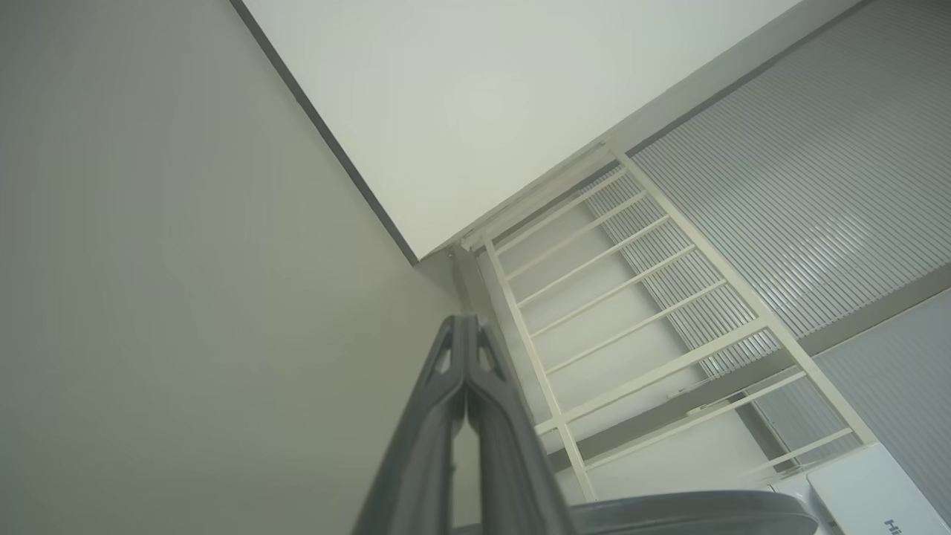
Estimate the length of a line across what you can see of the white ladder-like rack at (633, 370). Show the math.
Real size ≈ 68.1 cm
Edges: (555, 429), (750, 285)
Apparent size = √((750 - 555)² + (429 - 285)²) = 242 px
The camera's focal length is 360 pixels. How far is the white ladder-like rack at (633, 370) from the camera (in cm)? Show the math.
Distance = focal length × real size / apparent size = 360 × 68.1 / 242 = 101.3 cm
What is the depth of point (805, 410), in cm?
91.0
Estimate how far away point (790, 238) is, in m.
1.070
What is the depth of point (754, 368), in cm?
97.1
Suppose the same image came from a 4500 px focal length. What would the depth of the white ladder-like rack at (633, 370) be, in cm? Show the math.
Distance = focal length × real size / apparent size = 4500 × 68.1 / 242 = 1266.3 cm
